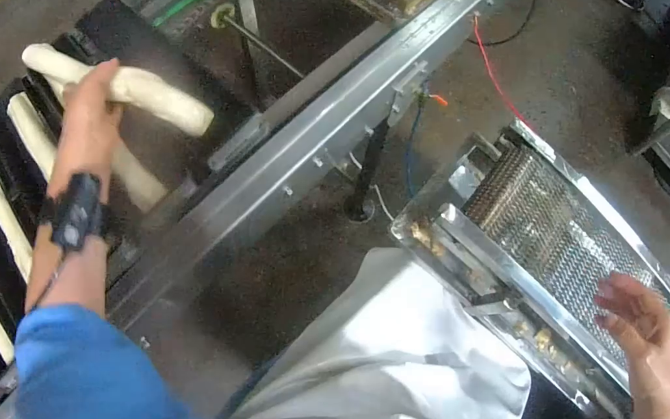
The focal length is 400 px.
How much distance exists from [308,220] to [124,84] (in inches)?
37.24

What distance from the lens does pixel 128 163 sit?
45.2 centimetres

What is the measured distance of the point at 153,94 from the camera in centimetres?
44.1

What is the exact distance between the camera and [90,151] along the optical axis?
13.15 inches

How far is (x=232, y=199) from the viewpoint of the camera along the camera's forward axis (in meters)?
0.503

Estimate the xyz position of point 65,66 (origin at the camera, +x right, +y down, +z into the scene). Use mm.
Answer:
(-369, -190, 433)

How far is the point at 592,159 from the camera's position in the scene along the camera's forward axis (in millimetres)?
1483

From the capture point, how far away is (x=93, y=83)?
13.78 inches

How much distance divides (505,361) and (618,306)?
0.381 metres

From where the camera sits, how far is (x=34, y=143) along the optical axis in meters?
0.449

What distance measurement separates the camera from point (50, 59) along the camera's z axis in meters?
0.438

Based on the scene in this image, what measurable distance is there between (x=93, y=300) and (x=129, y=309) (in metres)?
0.153

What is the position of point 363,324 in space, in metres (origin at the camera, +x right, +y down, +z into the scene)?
(0.042, 0.165, 0.557)

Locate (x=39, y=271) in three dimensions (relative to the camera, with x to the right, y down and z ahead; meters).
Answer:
(-0.257, 0.061, 0.278)

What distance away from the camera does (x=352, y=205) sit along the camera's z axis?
4.272ft

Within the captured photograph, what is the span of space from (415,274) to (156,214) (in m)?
0.427
